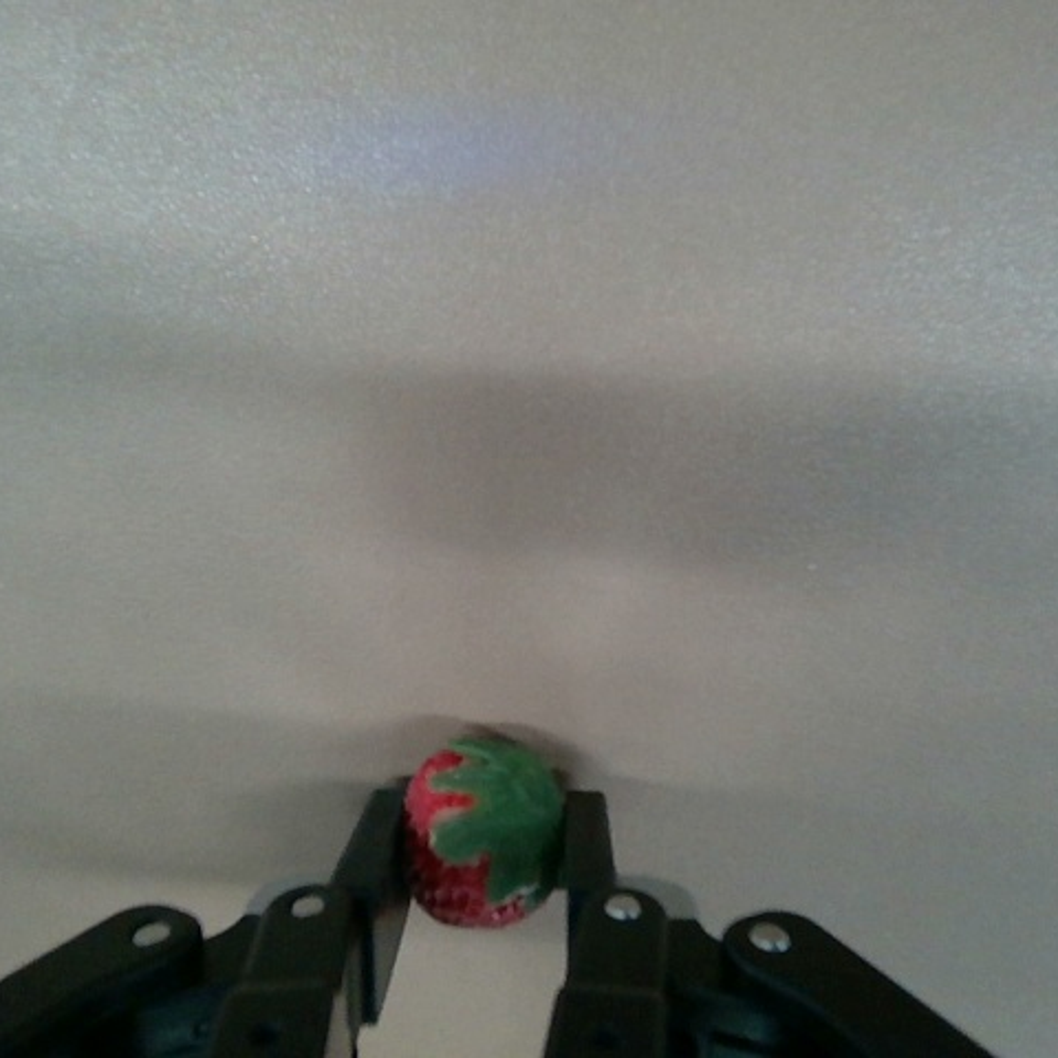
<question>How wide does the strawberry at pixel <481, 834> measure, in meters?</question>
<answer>0.026 m</answer>
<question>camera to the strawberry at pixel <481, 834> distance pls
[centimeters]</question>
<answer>13.6 cm</answer>
